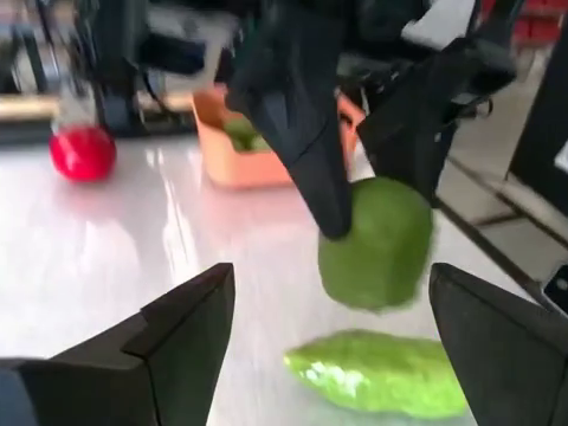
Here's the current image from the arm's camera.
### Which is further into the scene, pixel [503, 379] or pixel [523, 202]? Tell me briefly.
Pixel [523, 202] is further.

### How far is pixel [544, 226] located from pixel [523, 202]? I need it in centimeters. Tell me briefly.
I get 22.1 cm.

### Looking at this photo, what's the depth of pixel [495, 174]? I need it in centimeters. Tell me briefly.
Its depth is about 229.4 cm.

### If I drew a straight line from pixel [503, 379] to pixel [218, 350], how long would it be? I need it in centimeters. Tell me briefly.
Around 6.2 cm.

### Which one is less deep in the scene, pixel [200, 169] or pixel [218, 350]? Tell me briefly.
Pixel [218, 350], I think.

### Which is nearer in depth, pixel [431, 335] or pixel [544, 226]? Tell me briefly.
Pixel [431, 335], it seems.

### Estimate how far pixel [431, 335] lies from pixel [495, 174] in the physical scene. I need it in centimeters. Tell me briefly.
It comes to 233.3 cm.

